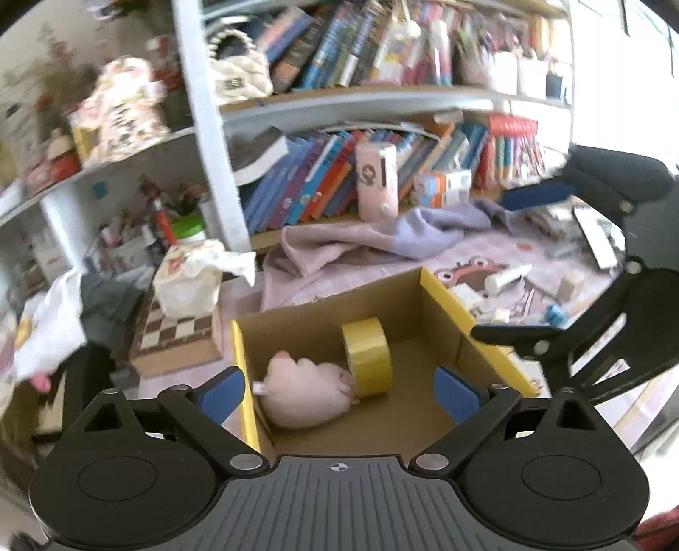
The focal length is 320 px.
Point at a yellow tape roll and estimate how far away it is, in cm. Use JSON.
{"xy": [366, 347], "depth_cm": 33.0}
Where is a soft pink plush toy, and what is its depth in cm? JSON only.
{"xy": [302, 395], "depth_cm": 31.5}
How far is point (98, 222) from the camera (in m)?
0.655
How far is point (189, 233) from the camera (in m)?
0.599
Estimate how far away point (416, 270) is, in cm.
37.2
